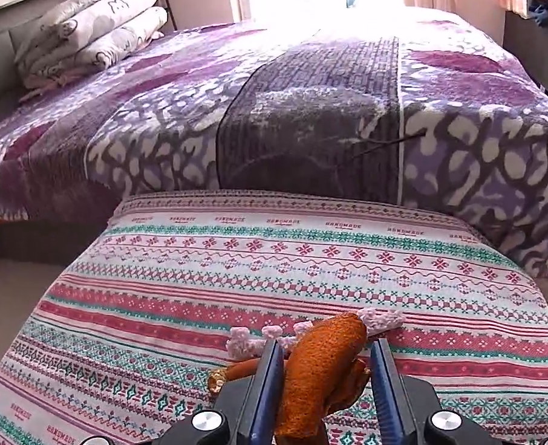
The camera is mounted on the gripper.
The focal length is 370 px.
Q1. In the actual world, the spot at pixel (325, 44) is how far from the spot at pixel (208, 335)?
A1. 75.7 centimeters

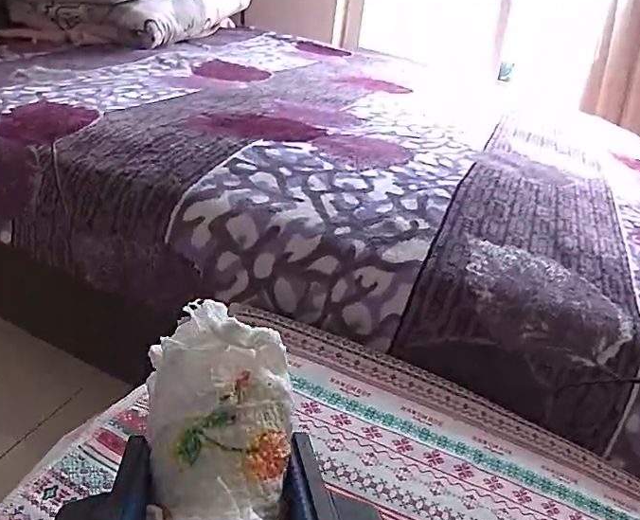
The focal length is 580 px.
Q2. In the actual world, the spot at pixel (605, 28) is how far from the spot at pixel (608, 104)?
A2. 31.4 centimeters

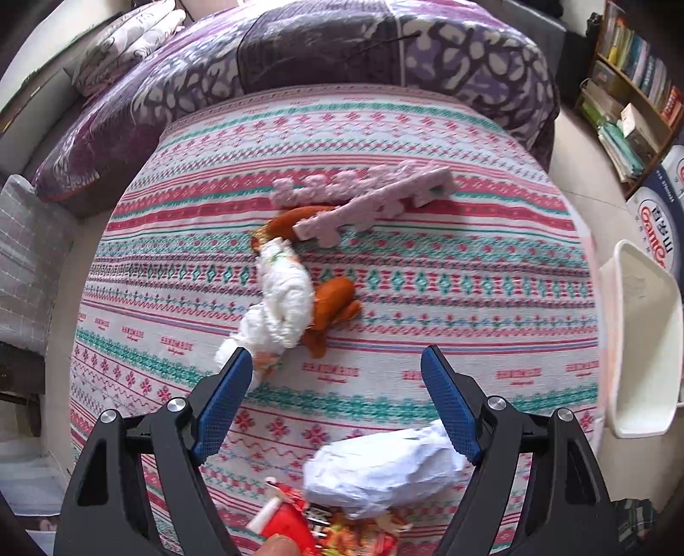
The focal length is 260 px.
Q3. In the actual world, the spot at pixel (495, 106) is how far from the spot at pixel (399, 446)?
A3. 45.7 centimeters

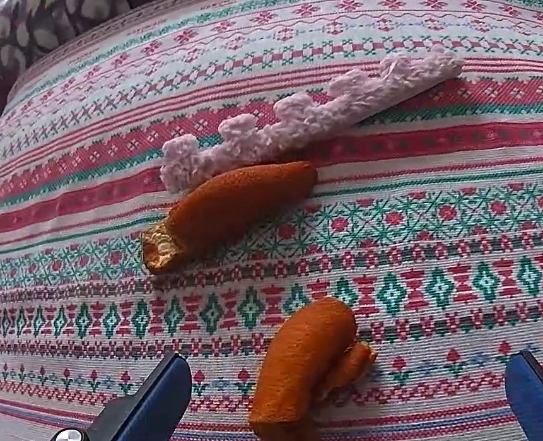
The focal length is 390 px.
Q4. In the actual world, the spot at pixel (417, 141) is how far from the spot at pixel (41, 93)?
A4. 32.4 centimeters

